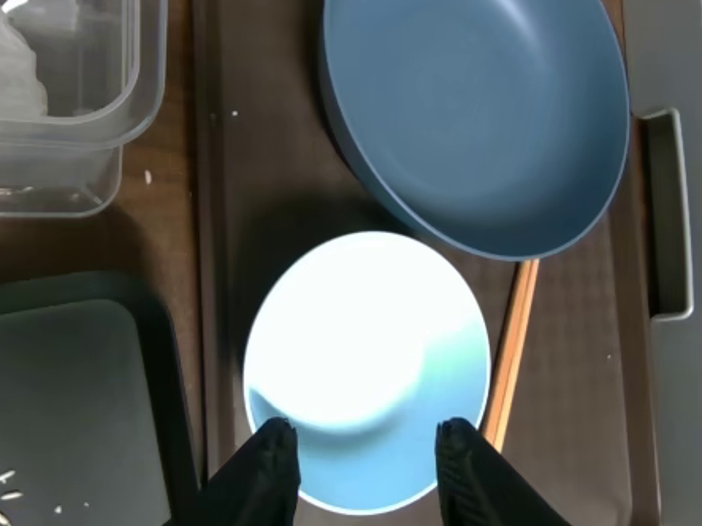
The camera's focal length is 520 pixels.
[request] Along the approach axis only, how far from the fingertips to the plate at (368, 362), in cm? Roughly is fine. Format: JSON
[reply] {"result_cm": 14}
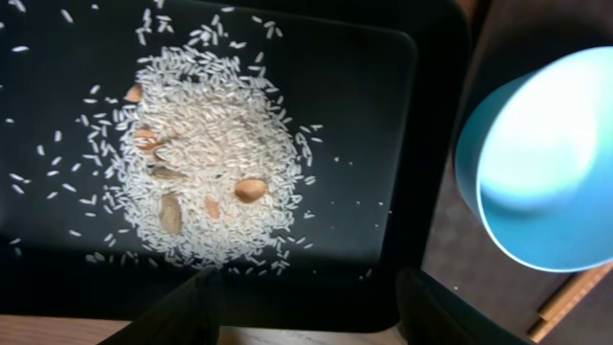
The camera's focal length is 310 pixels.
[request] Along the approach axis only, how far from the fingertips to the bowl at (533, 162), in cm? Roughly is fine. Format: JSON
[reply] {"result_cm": 12}
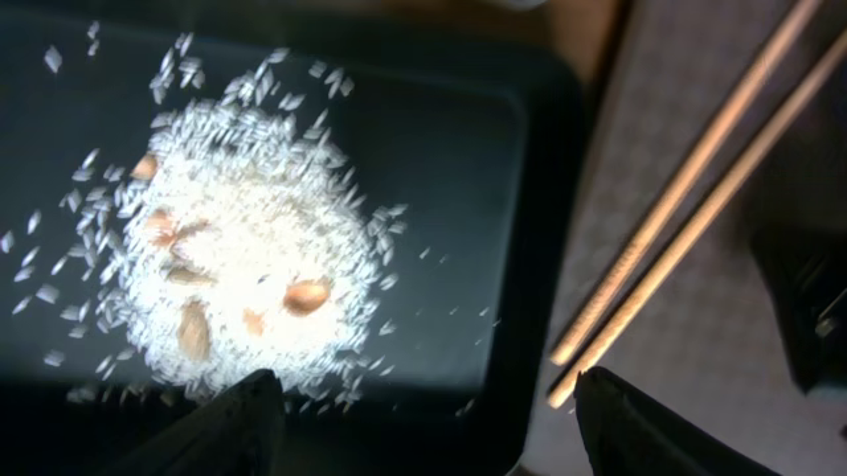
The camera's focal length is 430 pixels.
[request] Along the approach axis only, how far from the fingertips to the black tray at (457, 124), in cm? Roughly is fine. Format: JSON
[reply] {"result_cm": 13}
